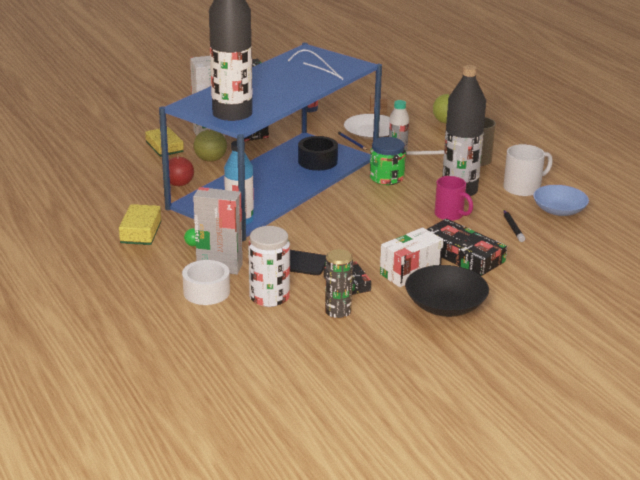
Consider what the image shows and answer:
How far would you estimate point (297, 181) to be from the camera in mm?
2759

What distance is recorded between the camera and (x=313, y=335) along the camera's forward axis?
2222 mm

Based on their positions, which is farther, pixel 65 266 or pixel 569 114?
pixel 569 114

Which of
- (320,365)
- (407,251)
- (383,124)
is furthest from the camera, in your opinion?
(383,124)

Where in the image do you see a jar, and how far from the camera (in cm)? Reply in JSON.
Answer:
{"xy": [269, 266], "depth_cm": 225.0}

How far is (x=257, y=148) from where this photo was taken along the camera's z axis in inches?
115.59

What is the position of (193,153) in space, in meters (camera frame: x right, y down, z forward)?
(-0.321, -0.219, 2.906)

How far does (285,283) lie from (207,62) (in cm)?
83.5

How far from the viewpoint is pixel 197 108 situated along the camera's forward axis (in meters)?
2.525

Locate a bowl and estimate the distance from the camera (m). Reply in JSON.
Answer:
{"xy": [560, 200], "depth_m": 2.704}

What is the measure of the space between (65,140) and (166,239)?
593 mm

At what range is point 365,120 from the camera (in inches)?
120.83

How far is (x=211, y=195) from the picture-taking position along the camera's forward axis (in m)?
2.338

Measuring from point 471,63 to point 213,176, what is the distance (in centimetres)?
105.1

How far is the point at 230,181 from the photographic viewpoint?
8.264 feet

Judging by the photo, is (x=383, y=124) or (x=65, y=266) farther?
(x=383, y=124)

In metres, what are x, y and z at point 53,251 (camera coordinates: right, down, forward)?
(-0.577, 0.025, 2.481)

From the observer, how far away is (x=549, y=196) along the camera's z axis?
2707 millimetres

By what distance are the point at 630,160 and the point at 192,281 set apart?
4.074ft
